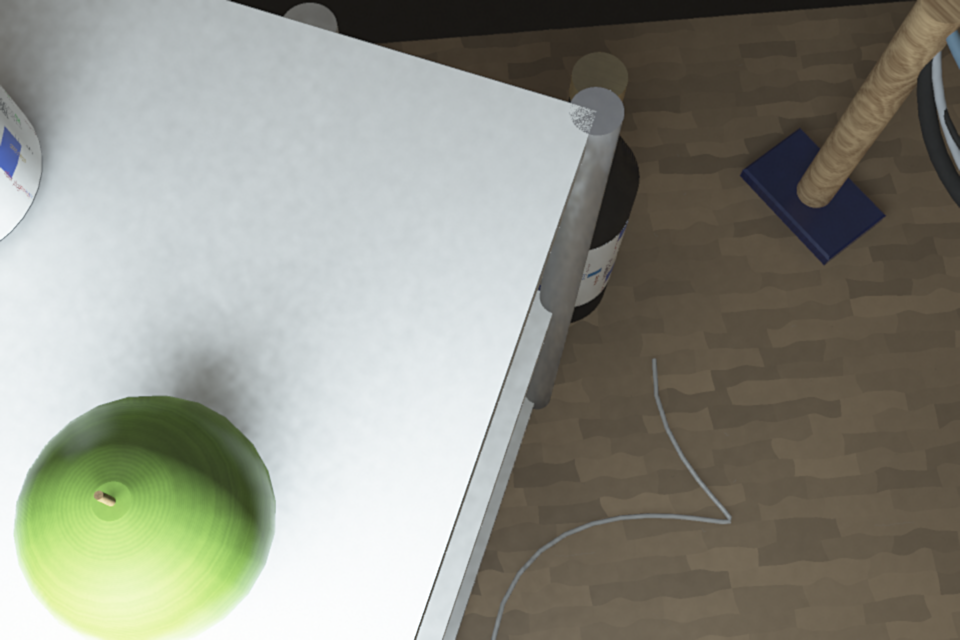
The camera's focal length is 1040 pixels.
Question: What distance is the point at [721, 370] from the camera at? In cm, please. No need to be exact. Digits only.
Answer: 82

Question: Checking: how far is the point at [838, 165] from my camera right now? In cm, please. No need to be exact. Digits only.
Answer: 78

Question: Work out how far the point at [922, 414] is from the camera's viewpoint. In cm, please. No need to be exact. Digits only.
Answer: 80

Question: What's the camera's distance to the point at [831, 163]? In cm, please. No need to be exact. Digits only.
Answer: 78

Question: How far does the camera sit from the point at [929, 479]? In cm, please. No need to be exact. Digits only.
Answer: 79

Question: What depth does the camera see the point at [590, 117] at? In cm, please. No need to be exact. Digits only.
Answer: 40

